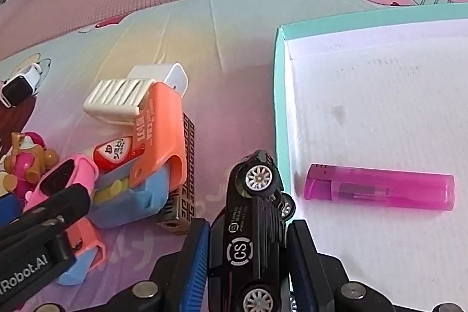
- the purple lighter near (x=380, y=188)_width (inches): 0.7
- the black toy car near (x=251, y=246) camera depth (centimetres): 10.1
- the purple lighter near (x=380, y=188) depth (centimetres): 15.4
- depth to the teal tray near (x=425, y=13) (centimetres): 19.8
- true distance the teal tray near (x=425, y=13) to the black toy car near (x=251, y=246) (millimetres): 204
